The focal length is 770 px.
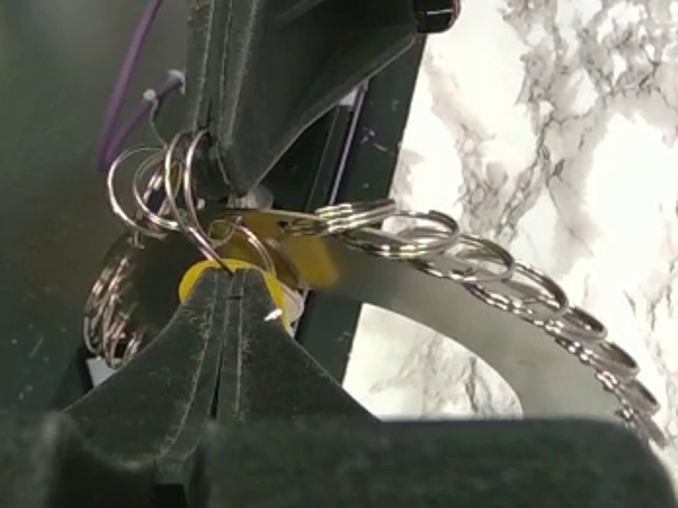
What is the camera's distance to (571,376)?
0.543 ft

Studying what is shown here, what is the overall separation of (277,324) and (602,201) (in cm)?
40.4

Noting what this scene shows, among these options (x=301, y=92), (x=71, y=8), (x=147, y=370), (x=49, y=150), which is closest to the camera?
(x=147, y=370)

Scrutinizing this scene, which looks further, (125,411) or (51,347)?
(51,347)

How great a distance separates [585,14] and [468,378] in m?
0.305

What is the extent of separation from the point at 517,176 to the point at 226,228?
1.215 ft

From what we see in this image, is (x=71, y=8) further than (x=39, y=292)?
Yes

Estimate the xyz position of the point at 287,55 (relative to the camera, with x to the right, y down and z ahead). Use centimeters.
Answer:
(-1.1, -4.2, 16.0)

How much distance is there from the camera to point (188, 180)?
14.5cm

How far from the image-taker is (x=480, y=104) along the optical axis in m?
0.532

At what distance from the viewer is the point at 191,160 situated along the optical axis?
145 millimetres

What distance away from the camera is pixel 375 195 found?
19.69 inches

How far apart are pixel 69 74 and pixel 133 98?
0.230ft

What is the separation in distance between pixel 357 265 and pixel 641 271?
337mm

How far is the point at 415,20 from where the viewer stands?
19.3cm

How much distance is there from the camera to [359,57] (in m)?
0.186

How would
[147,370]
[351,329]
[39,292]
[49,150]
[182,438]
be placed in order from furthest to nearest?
[49,150], [39,292], [351,329], [147,370], [182,438]

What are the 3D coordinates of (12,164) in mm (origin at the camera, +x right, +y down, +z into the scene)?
(-244, -66, 548)

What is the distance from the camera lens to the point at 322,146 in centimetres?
51.9

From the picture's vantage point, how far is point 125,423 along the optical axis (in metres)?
0.076

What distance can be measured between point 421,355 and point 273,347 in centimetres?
34.0

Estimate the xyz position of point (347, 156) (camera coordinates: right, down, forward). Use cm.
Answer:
(0.5, -6.7, 52.2)

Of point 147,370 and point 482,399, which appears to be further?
point 482,399
